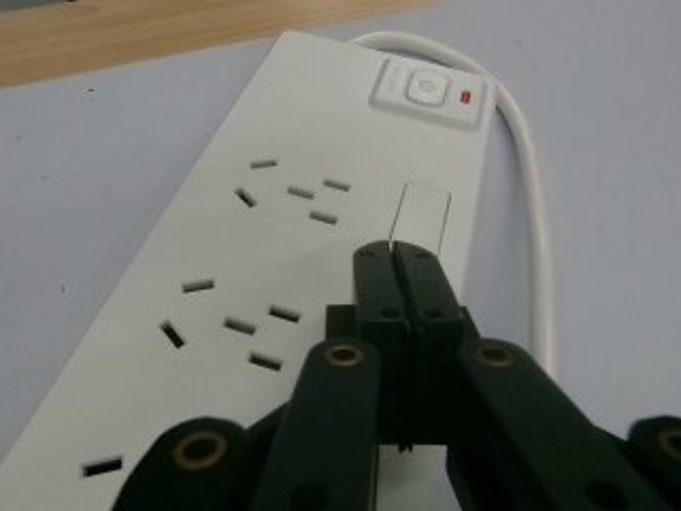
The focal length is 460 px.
What's the 3D distance the spot at pixel [473, 186] to the power strip at [243, 265]?
Answer:
73mm
Please verify whether the lens is less than 90mm from the spot at pixel [196, 279]. Yes or no?
Answer:
no
Going by depth from the camera, is the spot at pixel [473, 186] the nearer one relative to the power strip at [243, 265]? Yes or no?
Answer:
no
How far is the spot at pixel [358, 39] from me, looking through this camera?
Answer:
202mm
